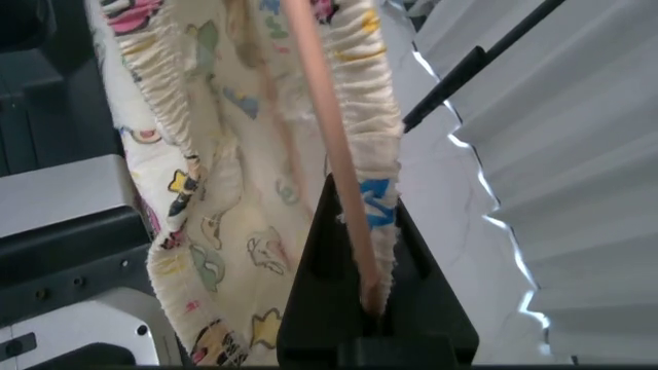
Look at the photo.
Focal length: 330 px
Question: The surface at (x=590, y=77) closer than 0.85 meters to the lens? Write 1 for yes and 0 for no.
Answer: 0

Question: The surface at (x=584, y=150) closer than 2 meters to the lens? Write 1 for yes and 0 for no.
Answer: 1

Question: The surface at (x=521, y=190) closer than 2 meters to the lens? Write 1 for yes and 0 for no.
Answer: 1

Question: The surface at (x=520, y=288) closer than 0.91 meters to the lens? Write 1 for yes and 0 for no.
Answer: 0

